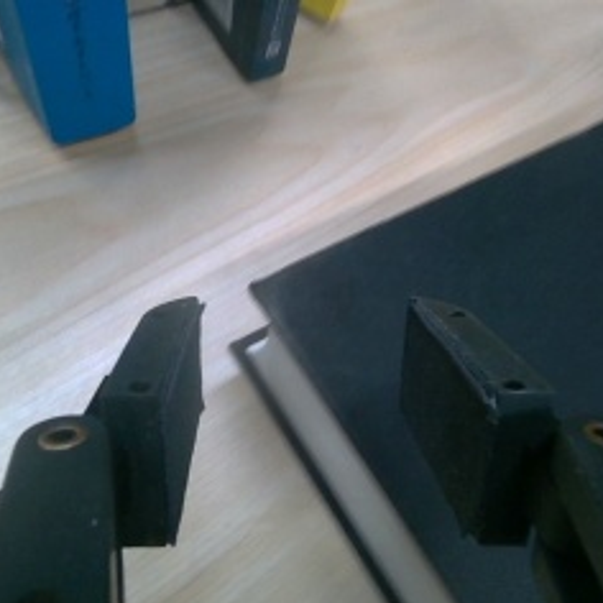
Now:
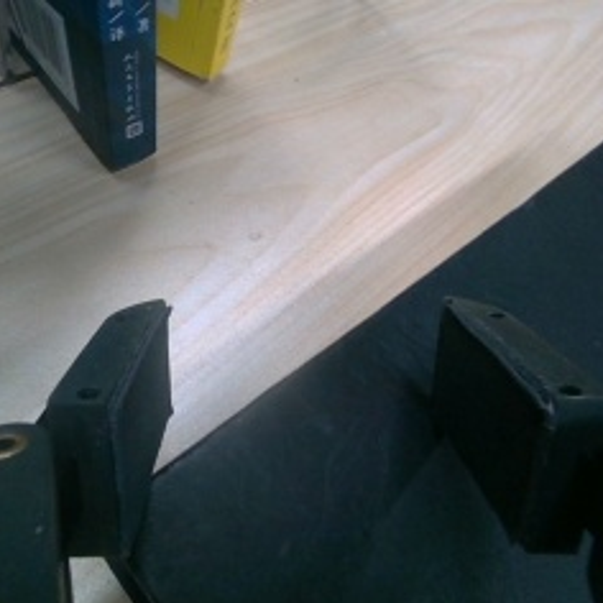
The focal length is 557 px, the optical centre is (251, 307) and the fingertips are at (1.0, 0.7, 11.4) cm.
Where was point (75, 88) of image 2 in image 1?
[232, 7]
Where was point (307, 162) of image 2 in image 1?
[404, 96]
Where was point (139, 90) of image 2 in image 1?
[284, 13]
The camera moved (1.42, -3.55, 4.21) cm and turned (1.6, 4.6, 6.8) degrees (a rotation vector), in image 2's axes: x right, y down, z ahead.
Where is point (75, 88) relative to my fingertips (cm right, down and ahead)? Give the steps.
Same point in image 1: (232, 7)
Lens distortion: small
Corrected for the turn = (232, 7) rotated by (-1.6, -4.6, -6.8) degrees = (153, 31)
Disparity in x = 153 - 75 = 78 px
Pixels from centre = 153 - 251 = -98 px
Depth = (focal length * move right - pixels from centre * move ahead) / disparity = (557 * 1.42 - (-98) * 4.21) / 78 = (790.94 - (-412.58)) / 78 = 1203.52 / 78 = 15.4 cm
Right of the camera = (x - centre x) * depth / focal length = (75 - 251) * 15.4 / 557 = -4.9 cm
Down from the camera = (y - centre y) * depth / focal length = (88 - 307) * 15.4 / 557 = -6.1 cm
From the fingertips = (right, down, depth) - fingertips = (-4.9, -6.1, 15.4) - (1.0, 0.7, 11.4) = (-5.9, -6.8, 4.0) cm
If I closed now, would that point be between the fingertips? no
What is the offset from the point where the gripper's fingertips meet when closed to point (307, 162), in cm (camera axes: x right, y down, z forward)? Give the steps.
Same point in image 1: (404, 96)
Lens distortion: small
Corrected for the turn = (404, 96) rotated by (-1.6, -4.6, -6.8) degrees = (331, 103)
Disparity in y = 103 - 162 = -59 px
Pixels from centre = 103 - 307 = -204 px
Depth = (focal length * move down - pixels from centre * move ahead) / disparity = (557 * (-3.55) - (-204) * 4.21) / (-59) = (-1977.35 - (-858.84)) / (-59) = -1118.51 / (-59) = 19.0 cm
Right of the camera = (x - centre x) * depth / focal length = (307 - 251) * 19.0 / 557 = 1.9 cm
Down from the camera = (y - centre y) * depth / focal length = (162 - 307) * 19.0 / 557 = -4.9 cm
From the fingertips = (right, down, depth) - fingertips = (1.9, -4.9, 19.0) - (1.0, 0.7, 11.4) = (0.9, -5.6, 7.6) cm
If I closed now, would that point be between the fingertips? no
